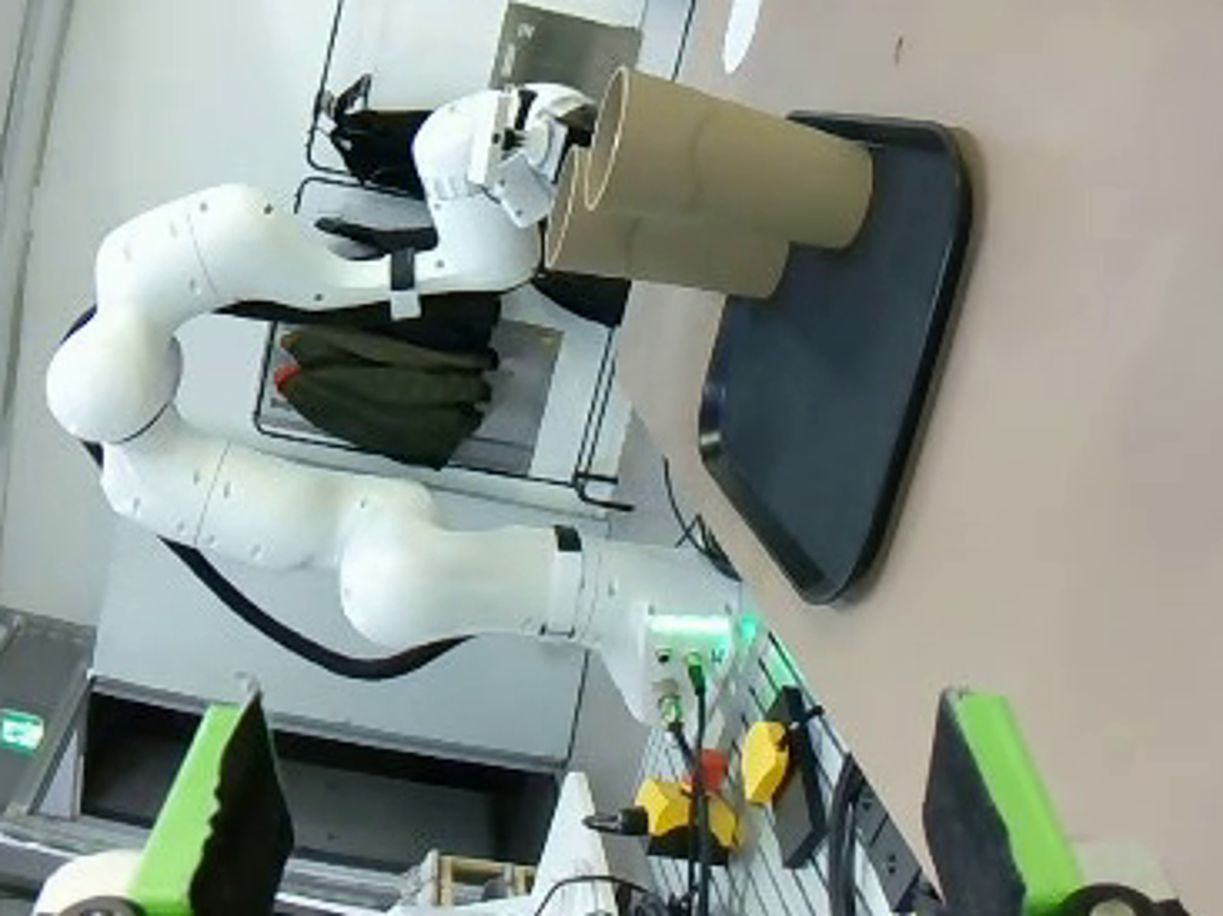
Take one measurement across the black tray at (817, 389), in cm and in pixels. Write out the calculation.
Real size: about 26.9 cm
Opposite edges: (766, 547), (901, 120)
Size in pixels = sqrt((901 - 766)^2 + (547 - 120)^2) = 448 px
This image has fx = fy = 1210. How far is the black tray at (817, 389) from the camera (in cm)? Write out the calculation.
Distance from the camera = focal length * real size / size in pixels = 1210 * 26.9 / 448 = 72.7 cm
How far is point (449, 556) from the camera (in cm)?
109.6
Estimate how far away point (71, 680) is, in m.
4.60
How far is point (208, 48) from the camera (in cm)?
413.0
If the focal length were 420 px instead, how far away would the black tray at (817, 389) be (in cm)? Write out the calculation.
Distance from the camera = focal length * real size / size in pixels = 420 * 26.9 / 448 = 25.2 cm
